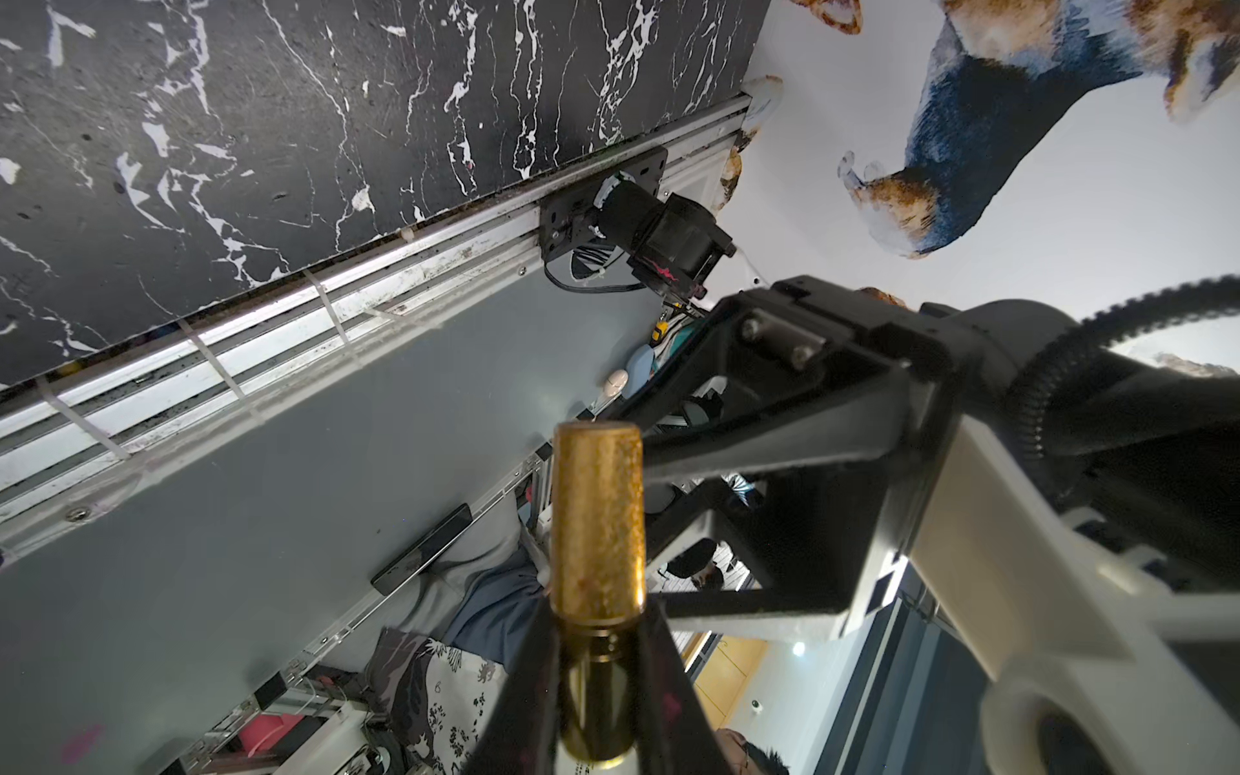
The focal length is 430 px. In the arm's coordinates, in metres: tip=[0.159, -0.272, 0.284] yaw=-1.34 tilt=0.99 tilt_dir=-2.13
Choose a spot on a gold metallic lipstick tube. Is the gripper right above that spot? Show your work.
Gold metallic lipstick tube: pixel (597, 690)
Spot straight below the gripper: (119, 87)
Offset right in the image ≈ -0.007 m, after correcting for the viewing angle (in raw pixels, the point is right of the landing spot)
Offset up in the image ≈ 0.021 m, after correcting for the viewing angle (in raw pixels, the point is below the landing spot)
Image right, in the arm's axes = (cos(yaw), sin(yaw)) = (cos(-1.34), sin(-1.34)) = (0.229, -0.973)
Image up, in the arm's axes = (-sin(yaw), cos(yaw)) = (0.973, 0.229)
Move = offset right · image right + offset up · image up = -0.007 · (0.229, -0.973) + 0.021 · (0.973, 0.229) = (0.019, 0.012) m
Target = tip + move = (0.159, -0.272) + (0.019, 0.012) = (0.178, -0.260) m
Distance to move = √(0.019² + 0.012²) = 0.022 m
Lined up (within 0.02 m)? 0.022 ≥ 0.02, so no
